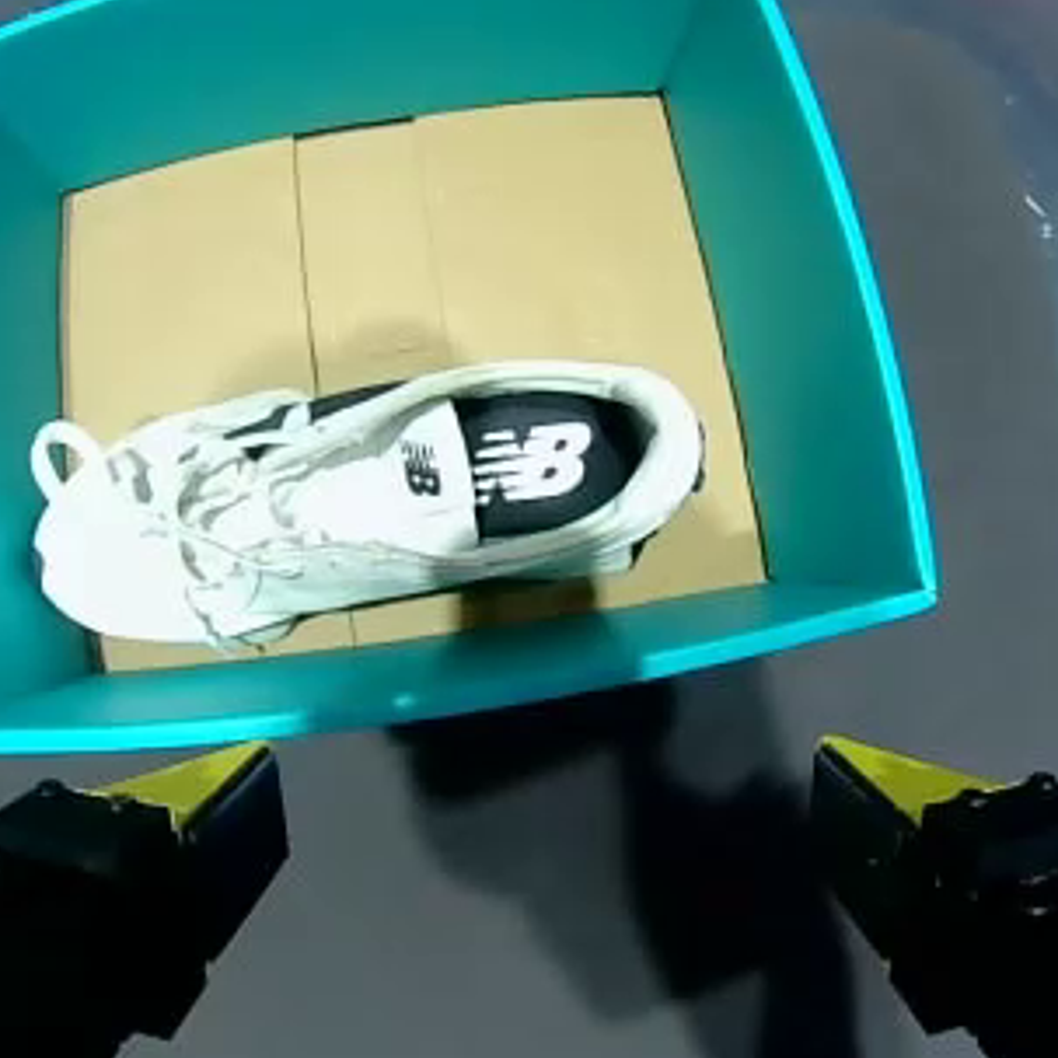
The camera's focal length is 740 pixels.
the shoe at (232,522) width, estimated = 7.3 cm
